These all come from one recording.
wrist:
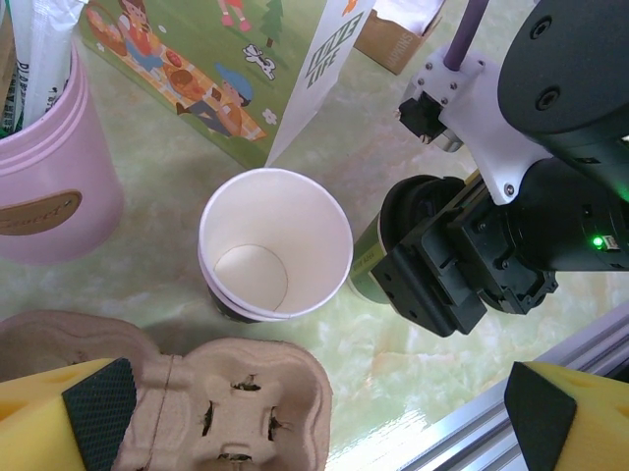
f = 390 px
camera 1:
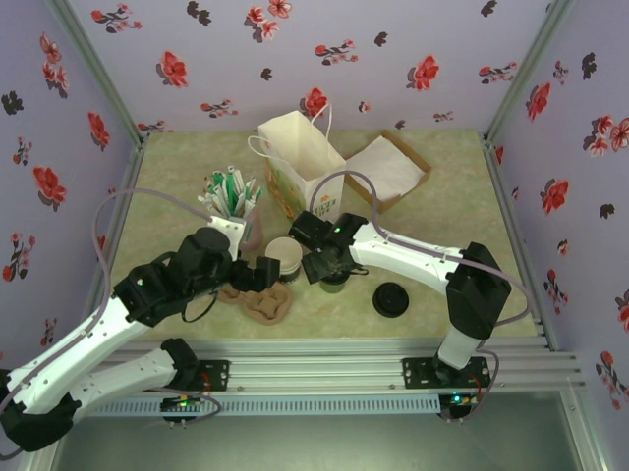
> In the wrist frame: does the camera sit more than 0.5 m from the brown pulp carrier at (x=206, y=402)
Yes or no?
No.
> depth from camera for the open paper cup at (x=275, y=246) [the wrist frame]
0.313 m.
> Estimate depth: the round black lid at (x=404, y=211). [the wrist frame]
0.257 m.
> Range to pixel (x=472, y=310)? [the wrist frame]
0.207 m.
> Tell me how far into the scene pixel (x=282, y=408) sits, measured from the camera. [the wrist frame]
0.280 m.
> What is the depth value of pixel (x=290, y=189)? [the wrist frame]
0.244 m.
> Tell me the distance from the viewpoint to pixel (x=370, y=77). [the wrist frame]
0.463 m.
